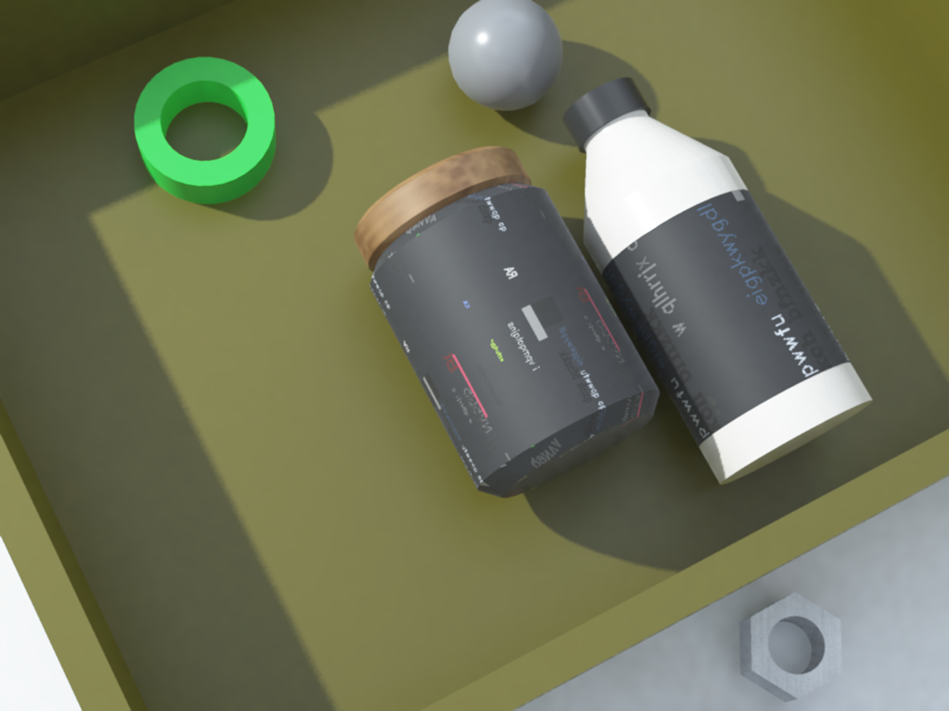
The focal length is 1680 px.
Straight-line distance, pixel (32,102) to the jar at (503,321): 21 cm.
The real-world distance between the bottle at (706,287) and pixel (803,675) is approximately 14 cm.
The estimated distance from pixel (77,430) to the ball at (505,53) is 20 cm.
